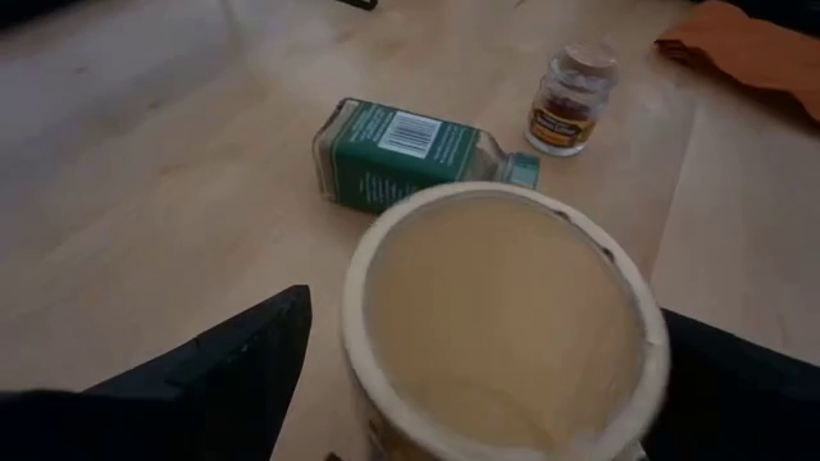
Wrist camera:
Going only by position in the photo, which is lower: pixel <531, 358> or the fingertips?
pixel <531, 358>
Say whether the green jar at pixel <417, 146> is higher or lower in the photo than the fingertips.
higher
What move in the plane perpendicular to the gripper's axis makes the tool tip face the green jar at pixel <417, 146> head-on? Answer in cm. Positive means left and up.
(+0.8, +2.8)
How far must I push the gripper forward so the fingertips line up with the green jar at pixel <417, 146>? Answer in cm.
10.0
